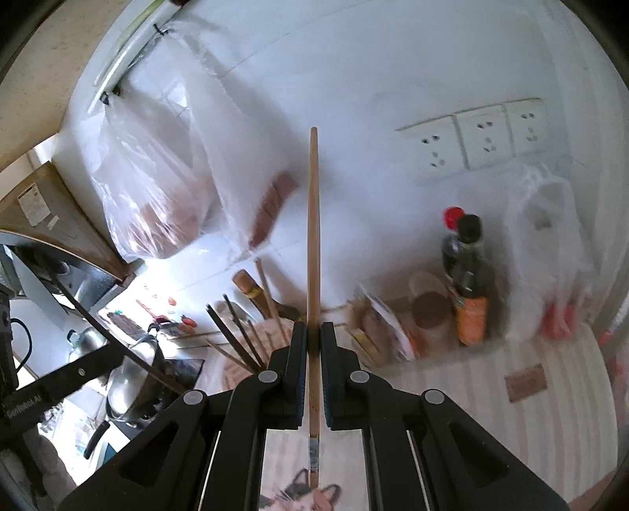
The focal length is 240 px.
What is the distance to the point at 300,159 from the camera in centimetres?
32.2

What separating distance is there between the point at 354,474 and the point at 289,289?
1.283 feet

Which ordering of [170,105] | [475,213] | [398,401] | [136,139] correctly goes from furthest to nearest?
[475,213] > [170,105] > [136,139] > [398,401]

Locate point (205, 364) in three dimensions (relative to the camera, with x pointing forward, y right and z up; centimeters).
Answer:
(67.7, -34.7, -30.4)

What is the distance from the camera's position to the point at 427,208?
343 millimetres

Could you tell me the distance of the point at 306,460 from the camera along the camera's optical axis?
34.5 centimetres

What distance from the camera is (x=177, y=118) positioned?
27.6 cm

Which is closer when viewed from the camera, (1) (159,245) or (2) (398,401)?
(2) (398,401)

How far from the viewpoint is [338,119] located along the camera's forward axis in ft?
0.905

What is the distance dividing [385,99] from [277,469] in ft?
2.079

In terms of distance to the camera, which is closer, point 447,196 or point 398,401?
point 398,401

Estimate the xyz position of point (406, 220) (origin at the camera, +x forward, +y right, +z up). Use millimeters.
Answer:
(364, 146, 76)

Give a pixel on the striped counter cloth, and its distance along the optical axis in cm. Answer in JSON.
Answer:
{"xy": [491, 413], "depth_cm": 25.5}

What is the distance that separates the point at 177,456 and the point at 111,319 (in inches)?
50.56

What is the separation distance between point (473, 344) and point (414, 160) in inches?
12.01

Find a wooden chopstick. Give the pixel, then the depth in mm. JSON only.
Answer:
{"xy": [313, 252], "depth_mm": 130}

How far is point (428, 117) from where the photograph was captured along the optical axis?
250 mm

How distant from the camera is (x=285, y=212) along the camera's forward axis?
389 mm

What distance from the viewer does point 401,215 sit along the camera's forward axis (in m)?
0.360
